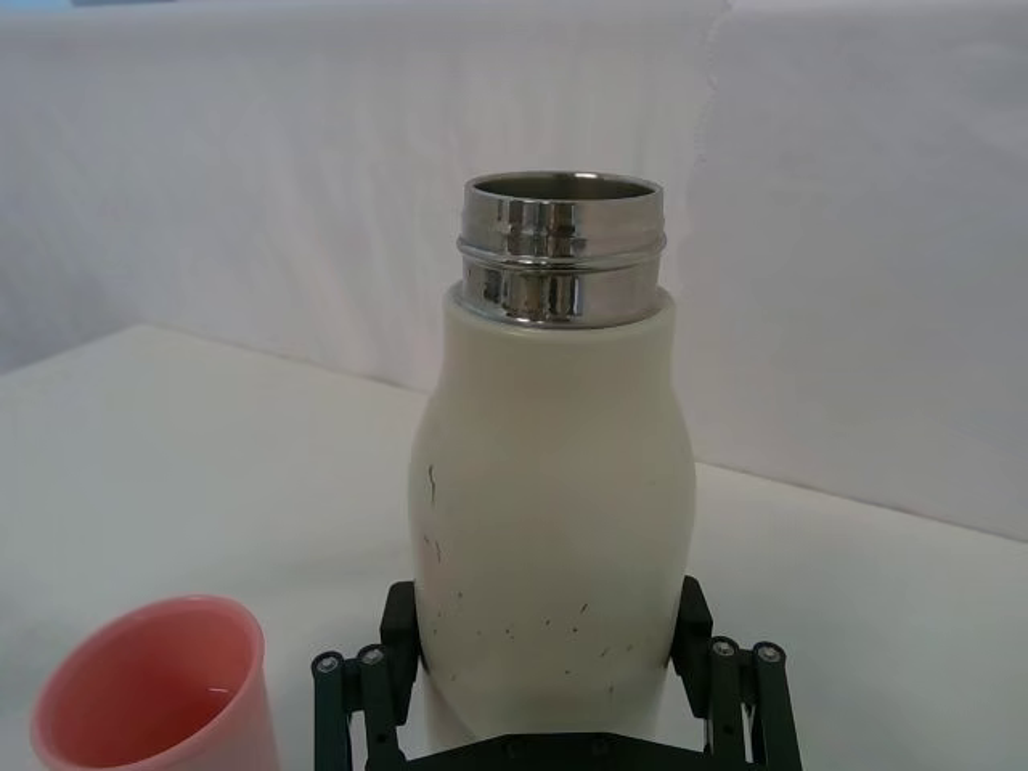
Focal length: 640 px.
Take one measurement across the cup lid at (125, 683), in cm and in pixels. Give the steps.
Real size ≈ 6.8 cm
Edge pixels: (45, 683), (265, 683)
Size in pixels = 265 - 45 = 220 px
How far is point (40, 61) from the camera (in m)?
0.57
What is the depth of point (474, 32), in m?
0.39
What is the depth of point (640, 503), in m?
0.13
